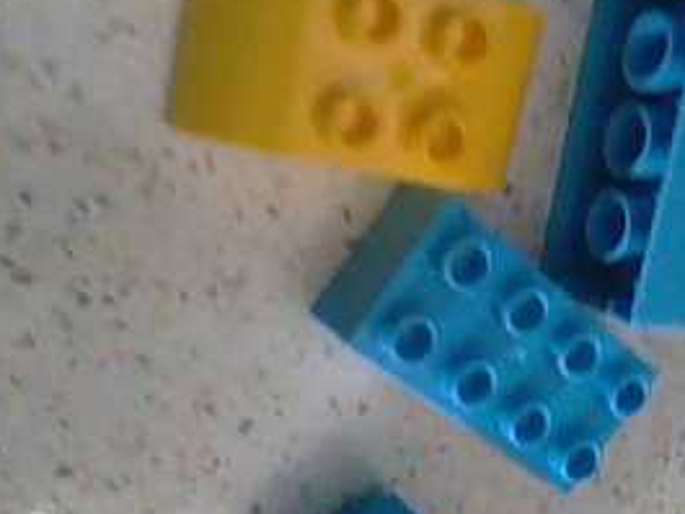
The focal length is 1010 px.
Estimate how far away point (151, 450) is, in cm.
18.7
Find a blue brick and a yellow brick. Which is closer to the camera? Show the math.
Blue brick: pixel (435, 298), depth: about 17.8 cm
Yellow brick: pixel (326, 58), depth: about 15.4 cm
Depths: 15.4 < 17.8
Closer: yellow brick
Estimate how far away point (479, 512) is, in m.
0.223
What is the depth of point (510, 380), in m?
0.189
